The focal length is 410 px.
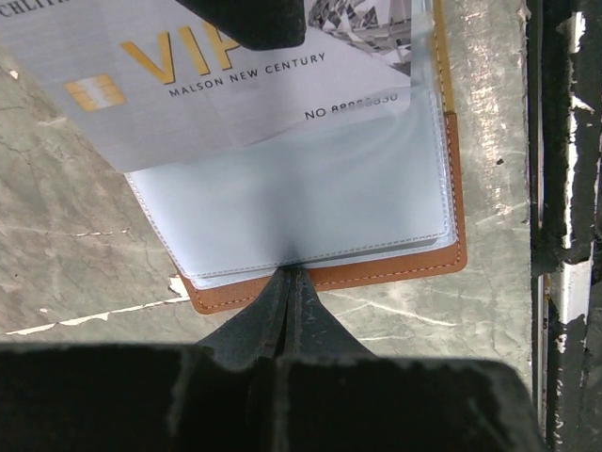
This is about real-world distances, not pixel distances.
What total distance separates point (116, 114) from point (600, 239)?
0.159m

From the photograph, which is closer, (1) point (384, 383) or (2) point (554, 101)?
(1) point (384, 383)

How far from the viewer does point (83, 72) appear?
9.0 cm

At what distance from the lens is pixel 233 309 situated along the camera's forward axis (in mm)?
157

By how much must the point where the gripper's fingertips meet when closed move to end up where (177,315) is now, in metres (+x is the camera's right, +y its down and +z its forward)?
(-0.048, 0.019, 0.019)

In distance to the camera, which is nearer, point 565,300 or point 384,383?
point 384,383

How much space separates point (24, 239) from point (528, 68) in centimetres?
18.0

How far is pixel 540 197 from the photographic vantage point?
0.134 meters

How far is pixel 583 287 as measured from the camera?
0.149 meters

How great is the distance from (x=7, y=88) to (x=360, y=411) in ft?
0.477

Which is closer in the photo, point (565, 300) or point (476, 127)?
point (476, 127)

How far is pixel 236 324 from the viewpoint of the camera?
0.091m

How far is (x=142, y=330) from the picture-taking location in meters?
0.173

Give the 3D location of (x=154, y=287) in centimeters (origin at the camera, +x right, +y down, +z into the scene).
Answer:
(-5.8, 2.4, 16.1)

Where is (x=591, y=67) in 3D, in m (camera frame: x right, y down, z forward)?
(0.082, -0.045, 0.112)

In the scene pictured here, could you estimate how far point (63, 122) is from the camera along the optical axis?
13.0 cm

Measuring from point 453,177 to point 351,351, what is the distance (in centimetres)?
7.3

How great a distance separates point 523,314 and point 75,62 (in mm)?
170

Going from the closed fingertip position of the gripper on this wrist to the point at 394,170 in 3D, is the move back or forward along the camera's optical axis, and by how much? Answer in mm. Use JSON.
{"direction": "back", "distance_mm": 30}

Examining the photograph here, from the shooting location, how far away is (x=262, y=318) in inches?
3.70

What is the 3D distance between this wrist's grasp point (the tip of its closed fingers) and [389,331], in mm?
50

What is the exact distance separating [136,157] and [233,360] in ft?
0.228

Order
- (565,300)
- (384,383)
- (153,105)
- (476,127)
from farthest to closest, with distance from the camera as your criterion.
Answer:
(565,300)
(476,127)
(153,105)
(384,383)

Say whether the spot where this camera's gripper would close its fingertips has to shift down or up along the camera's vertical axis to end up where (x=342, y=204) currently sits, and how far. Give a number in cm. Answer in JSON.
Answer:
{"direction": "up", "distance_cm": 2.5}

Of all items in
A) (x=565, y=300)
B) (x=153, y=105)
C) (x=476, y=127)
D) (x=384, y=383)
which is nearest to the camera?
(x=384, y=383)

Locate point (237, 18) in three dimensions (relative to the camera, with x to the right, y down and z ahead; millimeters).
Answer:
(-12, -39, 77)

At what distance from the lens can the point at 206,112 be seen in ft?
0.350
